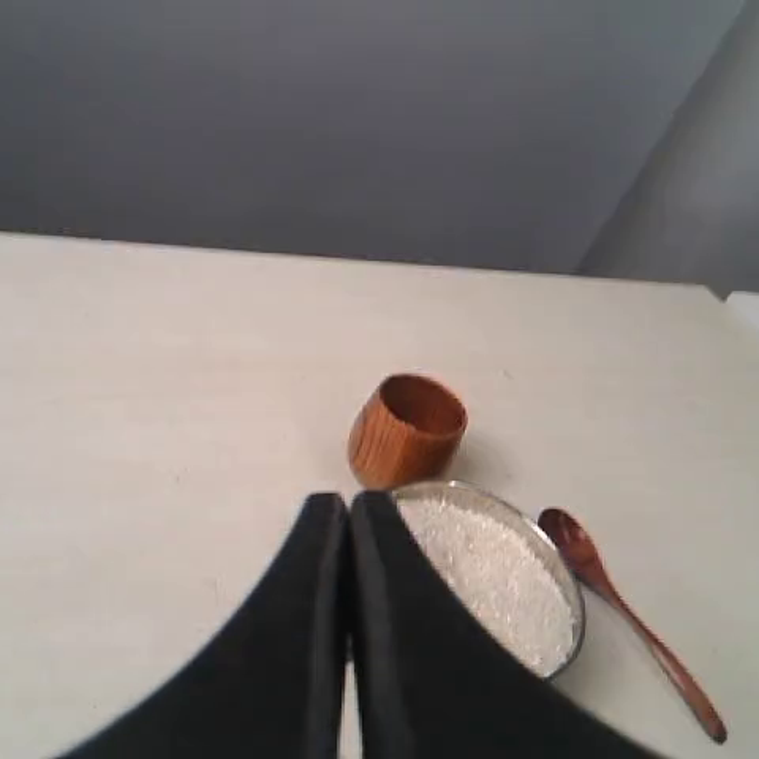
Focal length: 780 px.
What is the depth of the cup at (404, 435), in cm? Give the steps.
True span ≈ 7.1 cm
Endpoints: (359, 413), (449, 458)
Span in the image = √((449 - 359)² + (458 - 413)²) = 101 px
Distance = focal length × true span / span in the image = 780 × 7.1 / 101 = 54.8 cm
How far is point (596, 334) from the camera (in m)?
0.91
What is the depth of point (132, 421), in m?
0.56
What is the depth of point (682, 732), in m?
0.50
